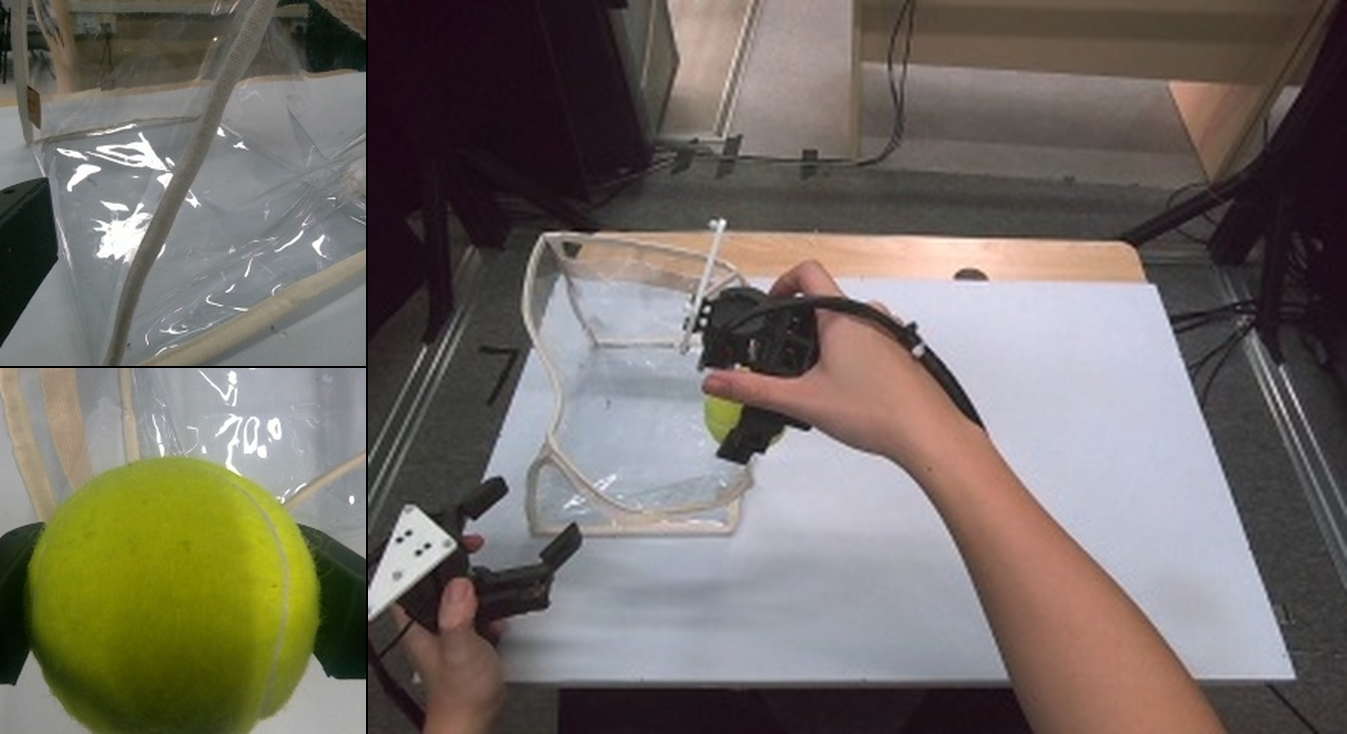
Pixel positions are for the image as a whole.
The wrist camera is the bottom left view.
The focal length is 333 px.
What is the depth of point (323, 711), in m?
0.275
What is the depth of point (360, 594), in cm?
7.3
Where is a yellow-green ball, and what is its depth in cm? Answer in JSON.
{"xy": [173, 597], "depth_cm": 6.2}
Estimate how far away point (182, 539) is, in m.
0.066
